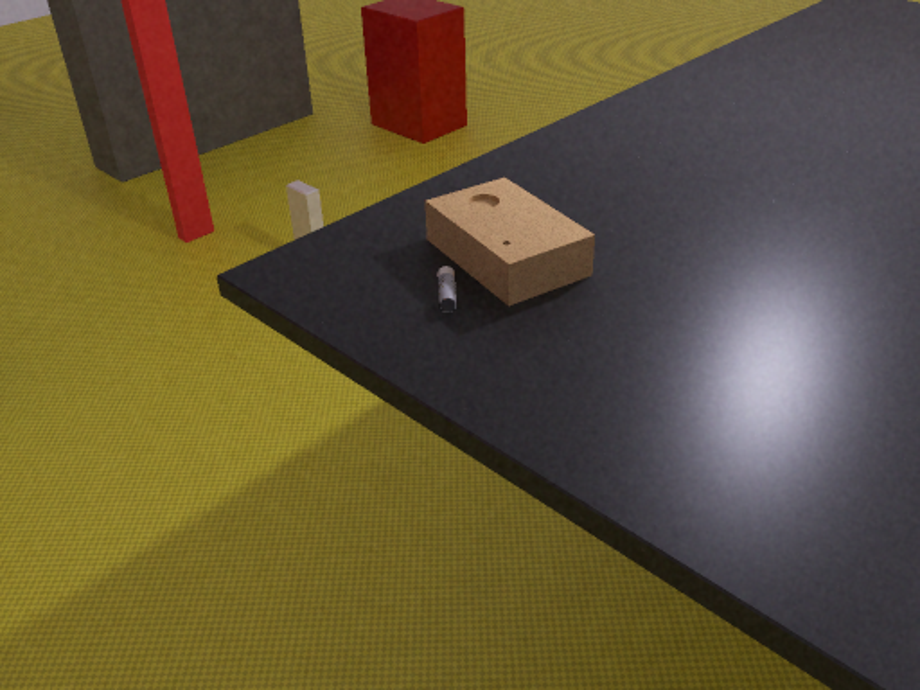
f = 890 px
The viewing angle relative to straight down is 54°.
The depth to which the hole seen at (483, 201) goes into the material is 7 millimetres.
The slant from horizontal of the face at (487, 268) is 90°.
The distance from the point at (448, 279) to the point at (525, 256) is 89 millimetres.
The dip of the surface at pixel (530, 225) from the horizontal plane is 0°.
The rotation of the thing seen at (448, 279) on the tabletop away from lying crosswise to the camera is 88°.
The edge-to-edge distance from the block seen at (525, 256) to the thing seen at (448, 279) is 20 millimetres.
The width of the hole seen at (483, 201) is 37 millimetres.
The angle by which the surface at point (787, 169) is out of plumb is 90°.
